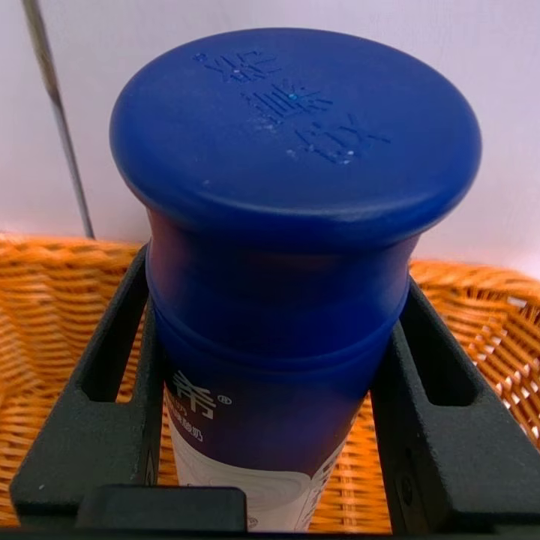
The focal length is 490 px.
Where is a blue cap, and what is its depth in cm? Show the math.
Location: (294, 137)
Edges: (111, 140), (479, 140)
Span in pixels = 479 − 111 = 368 px
Physical span ≈ 5.0 cm
Distance = focal length × physical span ÷ span in pixels = 490 × 5.0 ÷ 368 = 6.7 cm
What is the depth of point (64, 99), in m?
0.17
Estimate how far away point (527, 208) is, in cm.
20.1
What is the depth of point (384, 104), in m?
0.07
